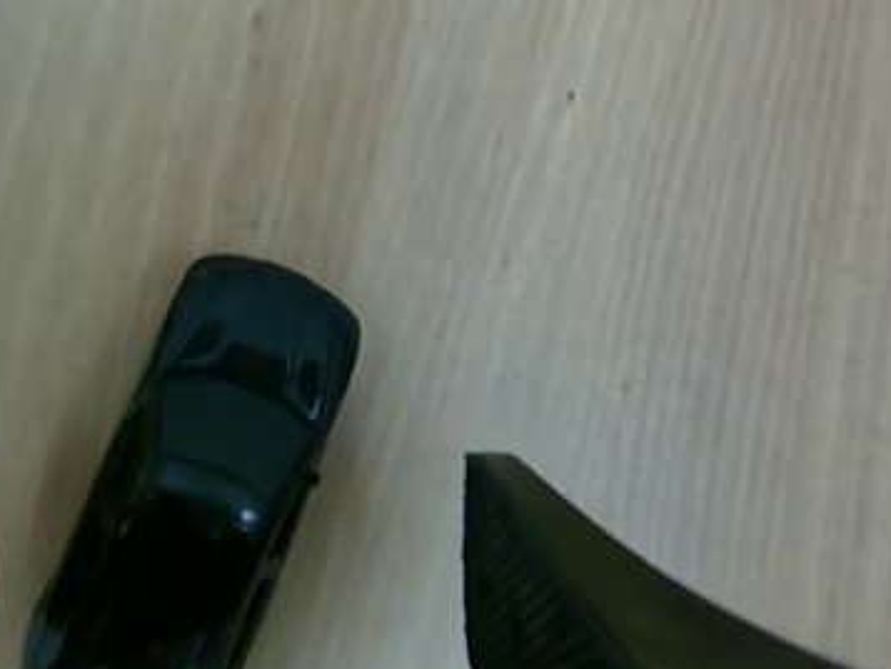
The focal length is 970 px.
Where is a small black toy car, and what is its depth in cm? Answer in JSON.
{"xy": [146, 620], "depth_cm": 12.0}
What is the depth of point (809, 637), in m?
0.155
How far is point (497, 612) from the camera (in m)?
0.103
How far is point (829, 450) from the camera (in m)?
0.160
